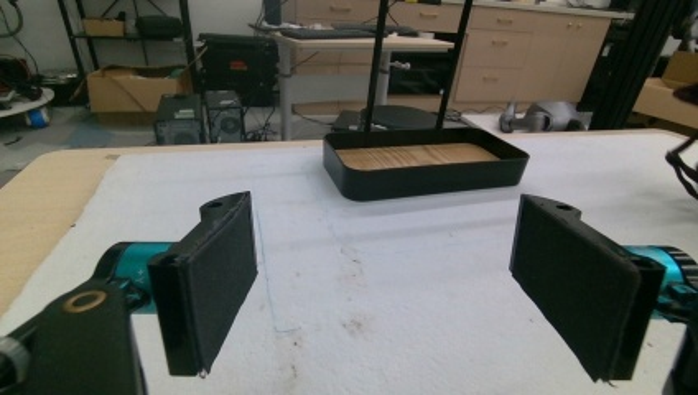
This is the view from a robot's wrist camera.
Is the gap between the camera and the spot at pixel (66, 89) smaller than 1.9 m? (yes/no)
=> no
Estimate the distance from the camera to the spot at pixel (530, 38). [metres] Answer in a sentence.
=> The picture puts the spot at pixel (530, 38) at a depth of 2.7 m.
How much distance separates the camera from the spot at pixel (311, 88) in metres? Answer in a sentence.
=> The distance between the lens and the spot at pixel (311, 88) is 1.9 m.
